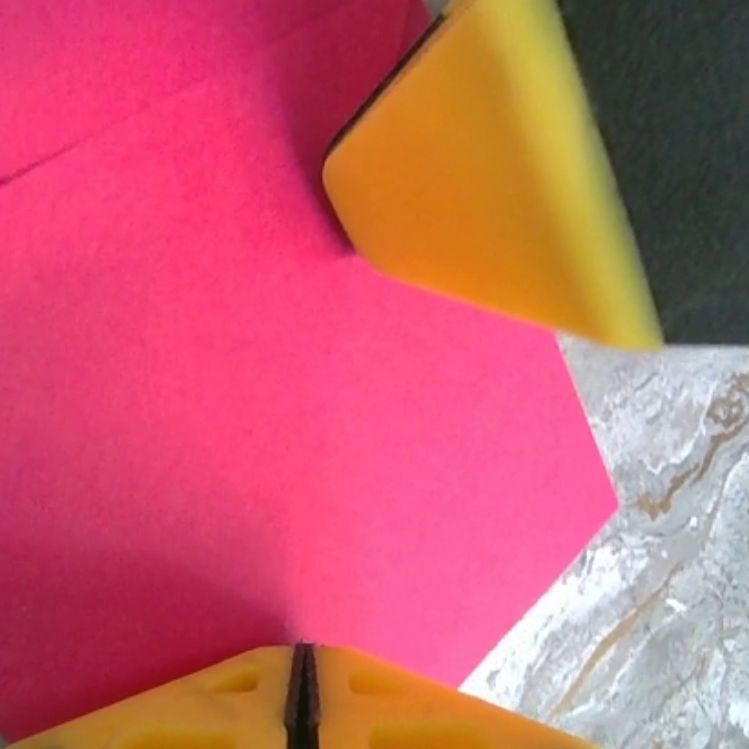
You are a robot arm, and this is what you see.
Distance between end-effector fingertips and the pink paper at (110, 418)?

around 43 millimeters

